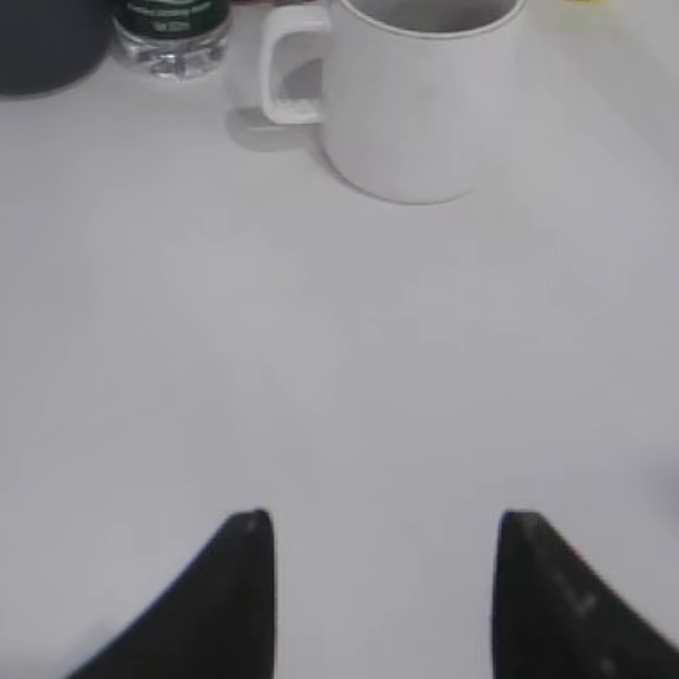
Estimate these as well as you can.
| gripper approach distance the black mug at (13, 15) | 0.324 meters |
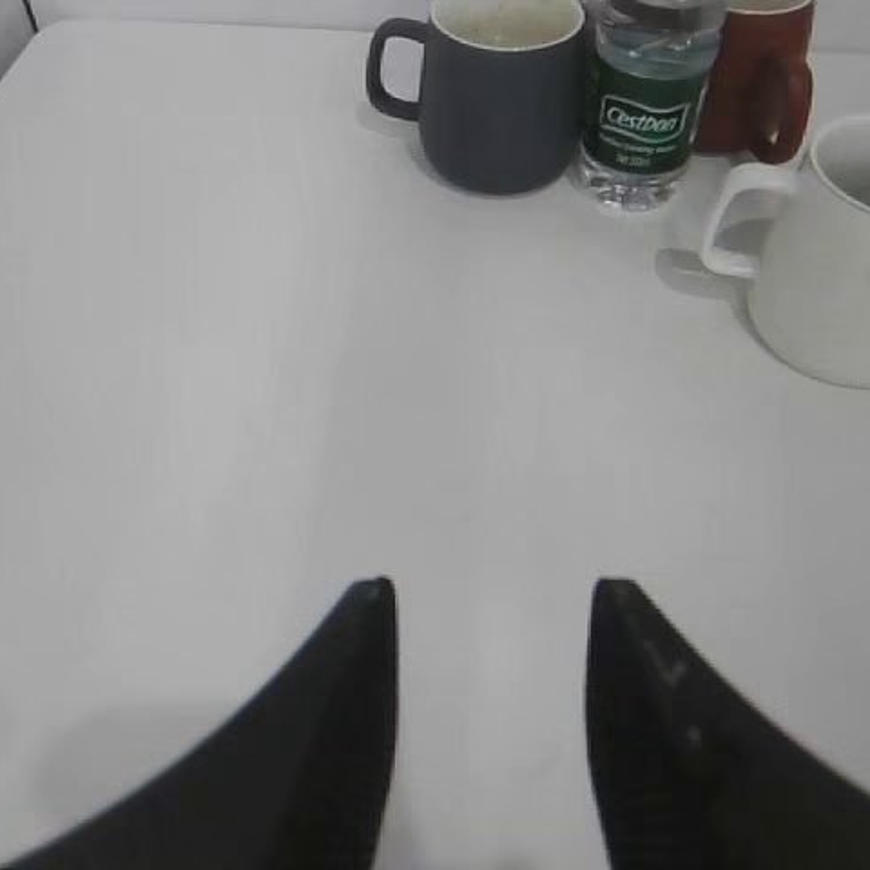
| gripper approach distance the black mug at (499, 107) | 0.363 meters |
